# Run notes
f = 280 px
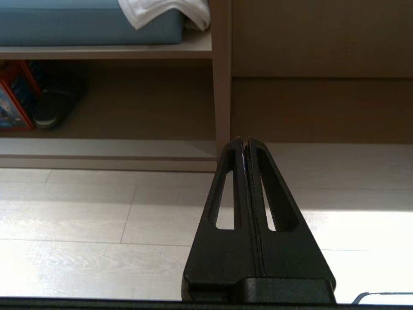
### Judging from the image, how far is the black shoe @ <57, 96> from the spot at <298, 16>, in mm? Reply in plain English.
The distance separating the black shoe @ <57, 96> and the spot at <298, 16> is roughly 916 millimeters.

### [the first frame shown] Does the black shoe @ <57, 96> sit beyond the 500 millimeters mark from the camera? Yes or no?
yes

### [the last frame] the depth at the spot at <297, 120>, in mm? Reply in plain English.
Measured from the camera, the spot at <297, 120> is 1046 millimeters away.

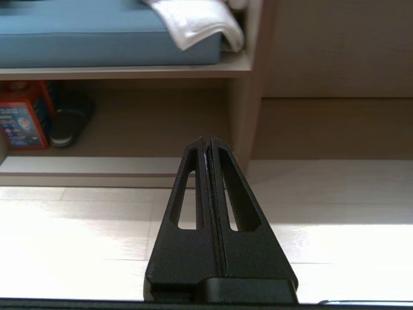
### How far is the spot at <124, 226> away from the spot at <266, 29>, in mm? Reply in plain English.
The distance separating the spot at <124, 226> and the spot at <266, 29> is roughly 652 millimeters.

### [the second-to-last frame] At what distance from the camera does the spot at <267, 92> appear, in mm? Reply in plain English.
In camera coordinates, the spot at <267, 92> has a depth of 1156 millimeters.

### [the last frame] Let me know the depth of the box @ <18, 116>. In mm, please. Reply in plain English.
The box @ <18, 116> is at a depth of 851 millimeters.

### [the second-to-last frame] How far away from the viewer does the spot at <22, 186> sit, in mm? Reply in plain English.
The camera sees the spot at <22, 186> at a depth of 943 millimeters.

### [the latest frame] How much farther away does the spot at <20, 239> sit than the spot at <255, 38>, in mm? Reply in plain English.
Along the viewing axis, the spot at <20, 239> lies beyond the spot at <255, 38> by 183 millimeters.

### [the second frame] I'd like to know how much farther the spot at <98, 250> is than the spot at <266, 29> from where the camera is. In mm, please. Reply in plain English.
Compared with the spot at <266, 29>, the spot at <98, 250> is farther from the lens by 192 millimeters.

